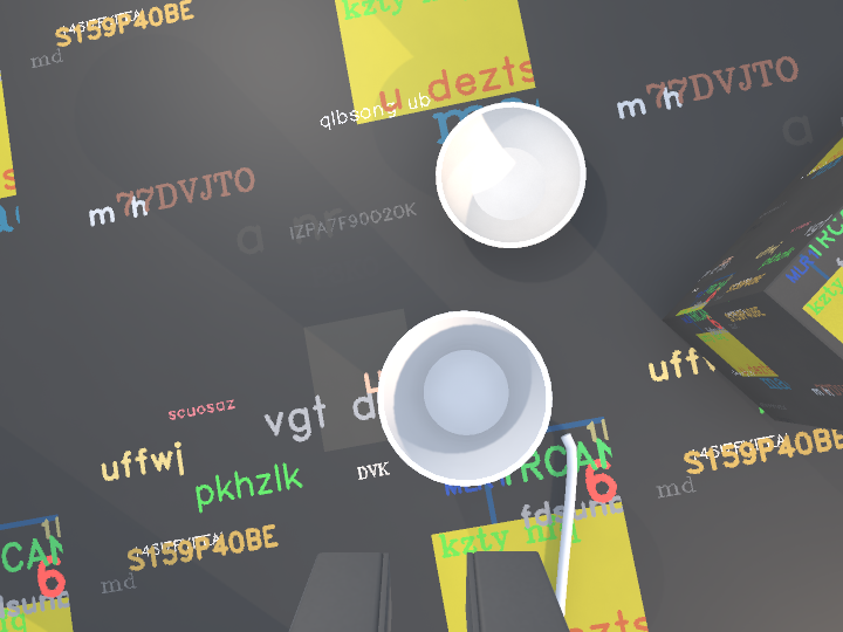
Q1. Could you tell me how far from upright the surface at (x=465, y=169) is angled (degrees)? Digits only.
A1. 51

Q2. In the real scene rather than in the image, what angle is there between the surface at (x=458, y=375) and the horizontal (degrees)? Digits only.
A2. 0

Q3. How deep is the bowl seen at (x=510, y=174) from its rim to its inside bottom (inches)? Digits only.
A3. 0.9

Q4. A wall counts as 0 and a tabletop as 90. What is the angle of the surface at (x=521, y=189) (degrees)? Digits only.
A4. 90

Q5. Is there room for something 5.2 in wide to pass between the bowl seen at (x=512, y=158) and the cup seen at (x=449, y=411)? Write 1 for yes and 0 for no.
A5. 0

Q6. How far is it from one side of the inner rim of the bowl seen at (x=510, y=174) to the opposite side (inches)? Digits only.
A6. 3.5

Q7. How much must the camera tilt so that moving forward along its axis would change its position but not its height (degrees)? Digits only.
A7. 84

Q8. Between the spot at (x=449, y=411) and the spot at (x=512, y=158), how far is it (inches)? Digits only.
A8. 7.0

